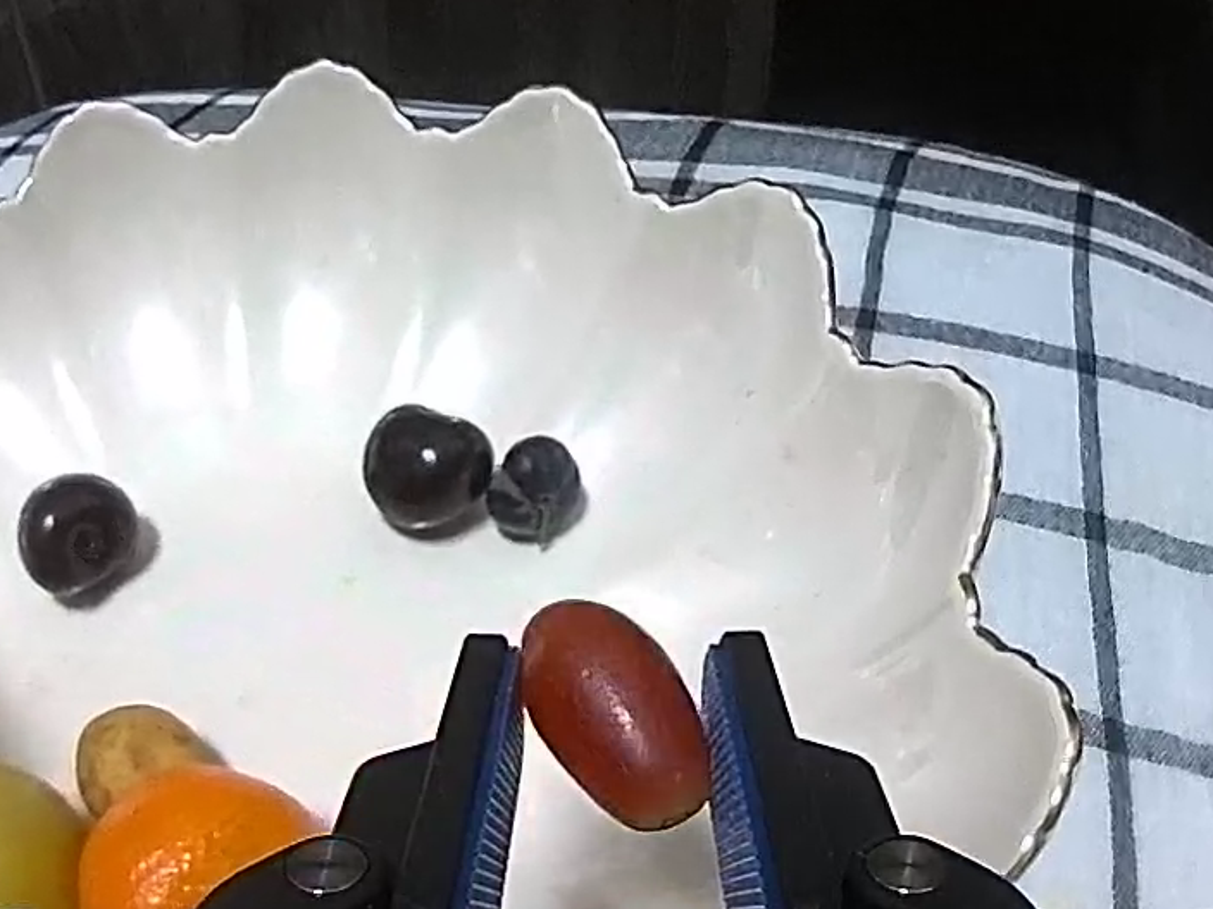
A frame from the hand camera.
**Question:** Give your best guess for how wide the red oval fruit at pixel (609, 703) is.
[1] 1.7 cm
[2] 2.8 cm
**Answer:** [1]

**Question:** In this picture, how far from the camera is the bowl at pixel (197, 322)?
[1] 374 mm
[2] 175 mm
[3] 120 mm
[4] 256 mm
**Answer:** [4]

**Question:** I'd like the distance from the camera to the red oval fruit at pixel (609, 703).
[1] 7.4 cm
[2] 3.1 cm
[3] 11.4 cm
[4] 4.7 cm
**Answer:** [3]

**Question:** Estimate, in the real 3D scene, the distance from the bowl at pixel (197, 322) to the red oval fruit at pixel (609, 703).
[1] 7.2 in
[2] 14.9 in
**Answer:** [1]

